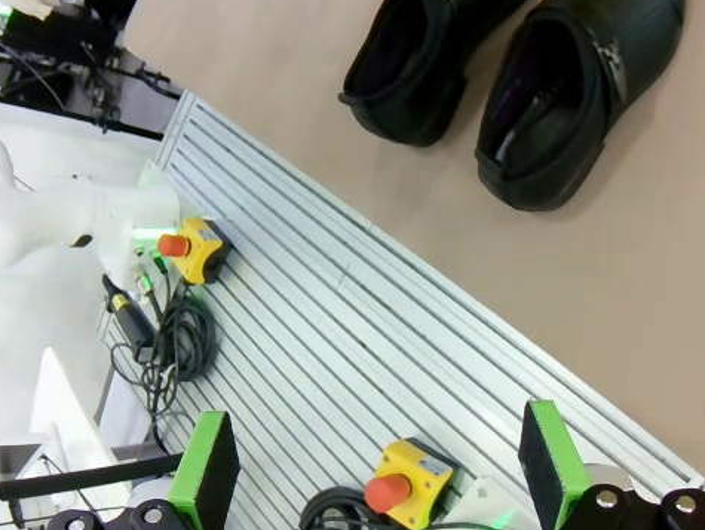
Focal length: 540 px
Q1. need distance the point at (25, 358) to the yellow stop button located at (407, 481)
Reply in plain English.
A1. The point at (25, 358) and the yellow stop button located at (407, 481) sit about 1339 mm from each other.

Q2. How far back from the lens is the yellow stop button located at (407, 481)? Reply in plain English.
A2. Seen from the camera, the yellow stop button located at (407, 481) lies at a depth of 543 mm.

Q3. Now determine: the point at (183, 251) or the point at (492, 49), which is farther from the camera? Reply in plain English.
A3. Measured from the camera, the farther of the point at (183, 251) and the point at (492, 49) is the point at (183, 251).

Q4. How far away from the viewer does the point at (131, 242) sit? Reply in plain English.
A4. The point at (131, 242) appears at a camera distance of 850 mm.

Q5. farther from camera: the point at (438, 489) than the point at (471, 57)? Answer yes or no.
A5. yes

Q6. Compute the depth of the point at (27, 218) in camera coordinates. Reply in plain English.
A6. Measured from the camera, the point at (27, 218) is 692 mm away.

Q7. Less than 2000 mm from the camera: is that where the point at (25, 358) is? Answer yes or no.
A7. yes

